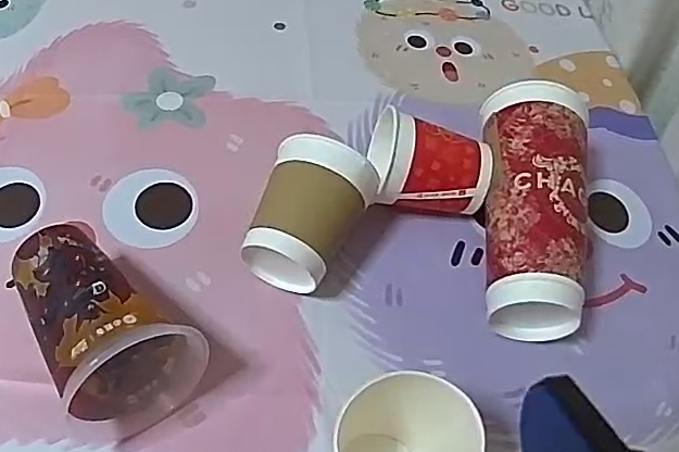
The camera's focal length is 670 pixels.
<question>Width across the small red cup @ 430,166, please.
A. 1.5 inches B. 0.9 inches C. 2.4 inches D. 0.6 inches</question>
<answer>C. 2.4 inches</answer>
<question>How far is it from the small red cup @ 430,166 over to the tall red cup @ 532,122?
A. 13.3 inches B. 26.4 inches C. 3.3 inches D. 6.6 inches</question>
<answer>C. 3.3 inches</answer>
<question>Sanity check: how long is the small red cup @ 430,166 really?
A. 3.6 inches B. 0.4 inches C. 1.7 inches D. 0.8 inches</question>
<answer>A. 3.6 inches</answer>
